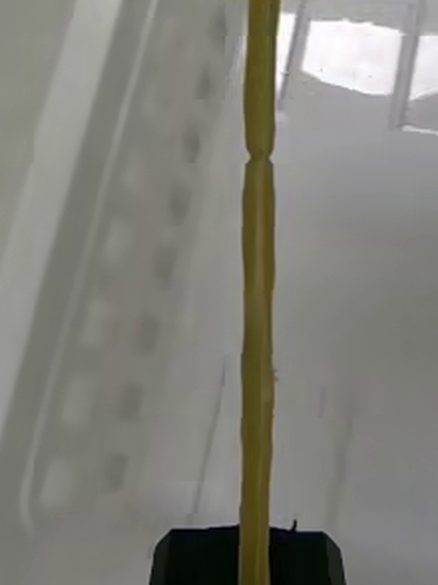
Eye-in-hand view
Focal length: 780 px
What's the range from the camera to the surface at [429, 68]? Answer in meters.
0.316 m

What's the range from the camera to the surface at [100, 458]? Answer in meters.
0.297 m

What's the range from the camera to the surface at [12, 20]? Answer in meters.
0.361 m

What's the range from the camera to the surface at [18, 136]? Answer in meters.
0.353 m

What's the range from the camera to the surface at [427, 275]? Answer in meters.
0.306 m

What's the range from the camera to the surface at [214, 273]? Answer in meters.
0.322 m

